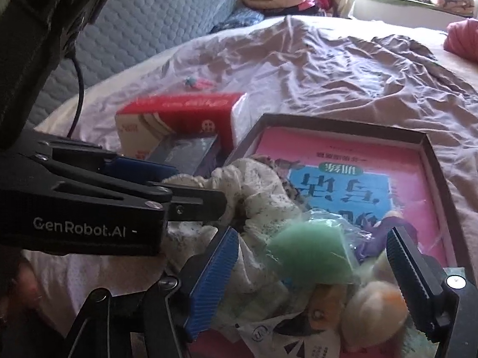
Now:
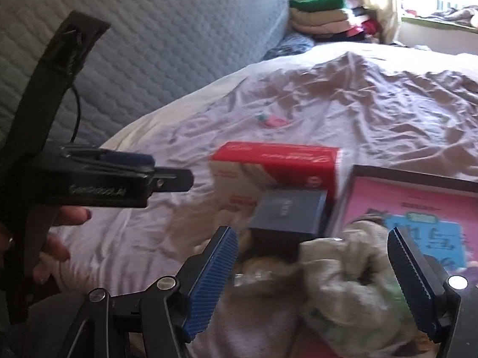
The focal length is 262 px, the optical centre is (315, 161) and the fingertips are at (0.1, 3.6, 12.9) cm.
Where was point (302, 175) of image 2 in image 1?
[197, 121]
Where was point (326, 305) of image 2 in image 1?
[174, 253]
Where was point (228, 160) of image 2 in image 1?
[130, 113]
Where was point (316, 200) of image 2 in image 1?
[205, 145]
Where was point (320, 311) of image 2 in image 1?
[172, 262]
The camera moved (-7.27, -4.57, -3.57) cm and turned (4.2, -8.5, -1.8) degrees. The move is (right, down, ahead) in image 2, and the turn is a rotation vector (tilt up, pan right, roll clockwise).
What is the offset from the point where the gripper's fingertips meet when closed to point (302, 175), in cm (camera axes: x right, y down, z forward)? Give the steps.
Same point in image 1: (197, 121)
Lens distortion: too large to triangulate
Depth by eye ≈ 32.1 cm
Right of the camera = (x - centre x) * depth / focal length = (302 - 315) * 32.1 / 262 = -1.6 cm
Down from the camera = (y - centre y) * depth / focal length = (175 - 161) * 32.1 / 262 = 1.7 cm
Offset = (right, down, depth) - fingertips = (-1.6, 1.7, 32.1) - (0.1, 3.6, 12.9) = (-1.7, -1.9, 19.2) cm
Between the fingers? no
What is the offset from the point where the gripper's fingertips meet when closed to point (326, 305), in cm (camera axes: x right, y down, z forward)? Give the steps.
Same point in image 1: (174, 253)
Lens distortion: too large to triangulate
Depth by eye ≈ 17.5 cm
Right of the camera ≈ 0.9 cm
Down from the camera ≈ 10.8 cm
Offset = (right, down, depth) - fingertips = (0.9, 10.8, 17.5) - (0.1, 3.6, 12.9) = (0.8, 7.2, 4.6) cm
Between the fingers? no
